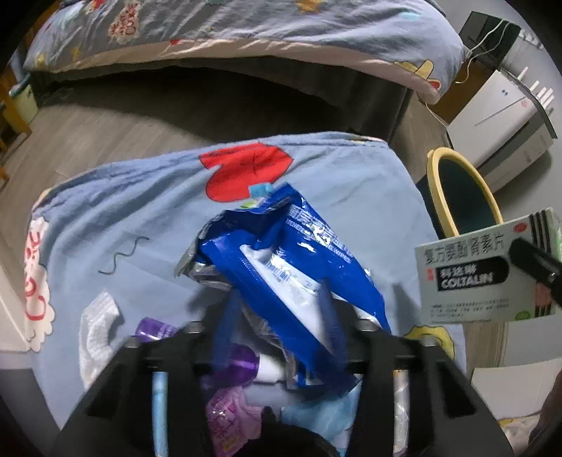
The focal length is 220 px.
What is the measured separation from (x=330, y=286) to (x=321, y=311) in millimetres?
21

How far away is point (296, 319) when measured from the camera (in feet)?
0.335

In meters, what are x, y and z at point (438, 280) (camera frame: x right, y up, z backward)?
(0.124, -0.038, -0.135)

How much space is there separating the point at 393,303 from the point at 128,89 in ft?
3.256

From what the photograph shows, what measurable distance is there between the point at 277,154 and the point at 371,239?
129 millimetres

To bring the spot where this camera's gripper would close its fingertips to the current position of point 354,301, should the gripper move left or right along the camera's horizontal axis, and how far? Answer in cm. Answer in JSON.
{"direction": "right", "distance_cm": 4.4}

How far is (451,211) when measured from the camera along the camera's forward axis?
37.8 centimetres

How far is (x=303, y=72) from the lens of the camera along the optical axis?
363 mm

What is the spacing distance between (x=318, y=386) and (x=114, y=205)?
8.74 inches

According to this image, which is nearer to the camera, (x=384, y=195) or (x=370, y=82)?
(x=384, y=195)

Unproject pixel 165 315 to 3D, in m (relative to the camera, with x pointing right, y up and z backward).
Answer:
(-0.092, -0.067, -0.146)

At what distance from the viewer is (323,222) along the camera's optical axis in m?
0.136

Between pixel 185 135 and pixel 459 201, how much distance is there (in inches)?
27.04

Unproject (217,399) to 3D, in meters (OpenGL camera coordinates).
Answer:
(-0.044, -0.117, -0.113)

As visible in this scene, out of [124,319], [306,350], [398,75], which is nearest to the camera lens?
[306,350]

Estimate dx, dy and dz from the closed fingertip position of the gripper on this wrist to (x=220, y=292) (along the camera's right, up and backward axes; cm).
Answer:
(-4.8, -1.3, -3.2)

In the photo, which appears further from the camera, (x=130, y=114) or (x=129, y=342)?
(x=130, y=114)

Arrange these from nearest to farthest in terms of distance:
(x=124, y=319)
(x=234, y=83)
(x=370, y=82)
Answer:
1. (x=124, y=319)
2. (x=370, y=82)
3. (x=234, y=83)

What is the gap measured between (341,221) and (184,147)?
45.8 cm

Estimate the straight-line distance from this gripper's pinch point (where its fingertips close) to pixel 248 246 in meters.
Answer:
0.035

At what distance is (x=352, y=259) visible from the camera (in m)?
0.128

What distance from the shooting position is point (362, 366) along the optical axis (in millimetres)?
63

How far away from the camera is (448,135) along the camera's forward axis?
0.800 m

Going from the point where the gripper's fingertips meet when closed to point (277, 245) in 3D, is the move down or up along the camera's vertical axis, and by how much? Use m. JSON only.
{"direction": "up", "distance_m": 0.027}

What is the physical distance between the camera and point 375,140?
273 millimetres

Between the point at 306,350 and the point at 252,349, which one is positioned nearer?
the point at 306,350

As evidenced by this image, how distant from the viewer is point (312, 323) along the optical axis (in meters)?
0.103
